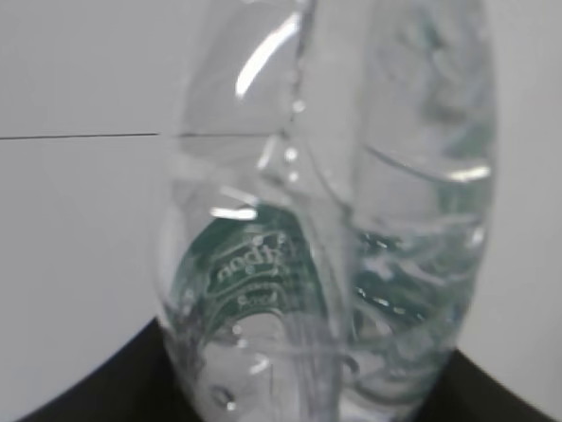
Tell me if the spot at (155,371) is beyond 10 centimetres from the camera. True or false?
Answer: False
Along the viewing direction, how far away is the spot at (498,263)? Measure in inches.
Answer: I'd say 14.2 inches.
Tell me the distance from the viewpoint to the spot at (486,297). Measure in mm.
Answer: It's about 377 millimetres away.
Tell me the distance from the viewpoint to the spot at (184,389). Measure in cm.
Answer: It's roughly 10.6 centimetres from the lens.
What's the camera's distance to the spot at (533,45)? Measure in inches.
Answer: About 12.1 inches from the camera.
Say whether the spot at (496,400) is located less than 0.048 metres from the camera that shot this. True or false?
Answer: False
